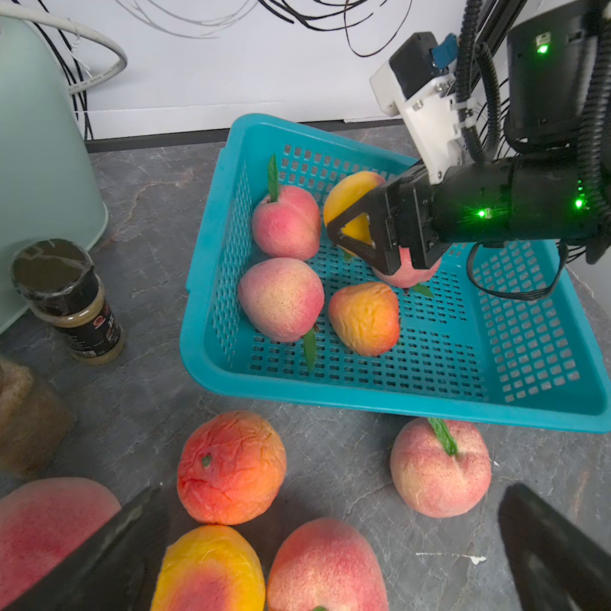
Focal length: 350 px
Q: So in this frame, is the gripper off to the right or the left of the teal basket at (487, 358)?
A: Left
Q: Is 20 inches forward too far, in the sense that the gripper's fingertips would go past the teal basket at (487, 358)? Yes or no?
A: Yes
